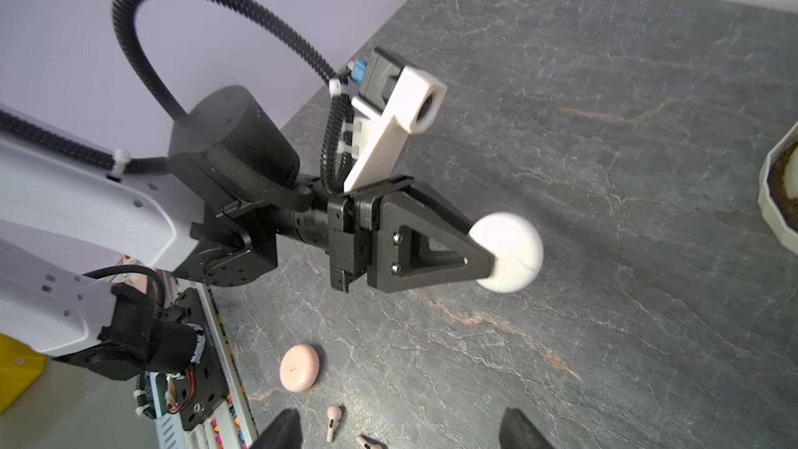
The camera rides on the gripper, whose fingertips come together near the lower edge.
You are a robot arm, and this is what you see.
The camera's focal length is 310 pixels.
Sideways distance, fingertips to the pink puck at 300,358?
left 11.3 centimetres
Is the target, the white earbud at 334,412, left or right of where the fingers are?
left
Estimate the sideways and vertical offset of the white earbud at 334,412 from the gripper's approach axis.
left 6.7 centimetres, down 19.9 centimetres
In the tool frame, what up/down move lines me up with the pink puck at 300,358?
down 17.3 centimetres
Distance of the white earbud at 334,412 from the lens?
32.7 centimetres
